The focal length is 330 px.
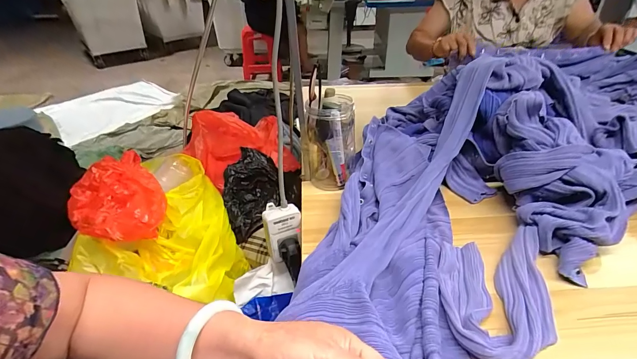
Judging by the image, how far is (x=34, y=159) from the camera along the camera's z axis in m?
1.728

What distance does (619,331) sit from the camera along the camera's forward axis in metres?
0.368

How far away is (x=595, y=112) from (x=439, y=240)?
0.449 metres

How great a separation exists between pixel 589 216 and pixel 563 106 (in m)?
0.303

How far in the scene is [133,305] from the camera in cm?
28.7

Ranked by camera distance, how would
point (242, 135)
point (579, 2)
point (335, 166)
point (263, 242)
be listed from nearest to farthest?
point (335, 166)
point (263, 242)
point (242, 135)
point (579, 2)

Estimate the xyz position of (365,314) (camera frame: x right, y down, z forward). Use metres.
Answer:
(0.048, 0.138, 0.338)

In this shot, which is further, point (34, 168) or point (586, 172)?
point (34, 168)

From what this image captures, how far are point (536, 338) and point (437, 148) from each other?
12.97 inches

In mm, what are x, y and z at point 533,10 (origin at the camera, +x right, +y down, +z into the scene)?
(658, -516, 1008)

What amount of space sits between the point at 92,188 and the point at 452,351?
1.994 ft

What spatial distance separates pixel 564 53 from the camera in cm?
86.3

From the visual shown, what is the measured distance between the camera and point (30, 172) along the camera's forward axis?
1715 millimetres

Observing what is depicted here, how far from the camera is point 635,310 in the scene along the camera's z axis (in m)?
0.386

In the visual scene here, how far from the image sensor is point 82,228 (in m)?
0.554

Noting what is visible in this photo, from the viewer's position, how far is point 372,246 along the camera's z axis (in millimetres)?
431

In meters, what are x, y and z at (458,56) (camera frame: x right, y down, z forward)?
(0.392, -0.343, 0.922)

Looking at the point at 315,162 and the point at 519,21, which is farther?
the point at 519,21

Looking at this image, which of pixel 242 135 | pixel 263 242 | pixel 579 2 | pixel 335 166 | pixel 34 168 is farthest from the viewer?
pixel 34 168

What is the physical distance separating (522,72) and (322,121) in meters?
0.341

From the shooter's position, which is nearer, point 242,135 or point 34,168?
point 242,135

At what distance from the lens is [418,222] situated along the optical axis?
490 mm

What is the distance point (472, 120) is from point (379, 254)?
299 mm
